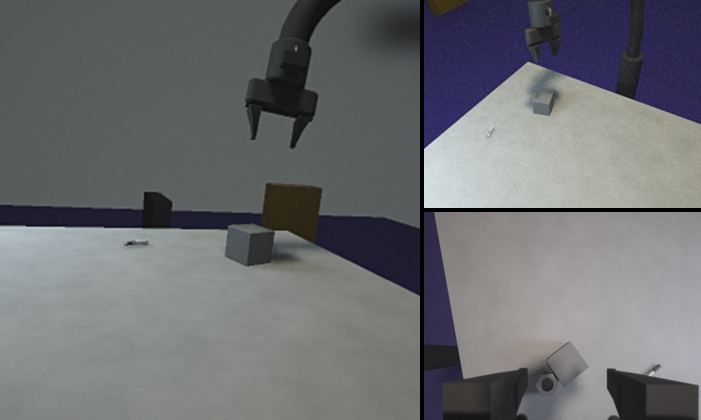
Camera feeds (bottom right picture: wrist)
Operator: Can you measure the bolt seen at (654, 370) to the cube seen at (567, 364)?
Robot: about 20.5cm
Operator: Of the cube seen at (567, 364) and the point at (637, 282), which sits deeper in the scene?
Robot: the point at (637, 282)
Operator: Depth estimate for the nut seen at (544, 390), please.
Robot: about 27.1cm
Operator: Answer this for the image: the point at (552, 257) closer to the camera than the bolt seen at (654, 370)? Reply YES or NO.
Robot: NO
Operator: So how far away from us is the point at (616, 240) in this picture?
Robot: about 39.1cm
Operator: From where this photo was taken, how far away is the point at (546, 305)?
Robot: about 32.9cm
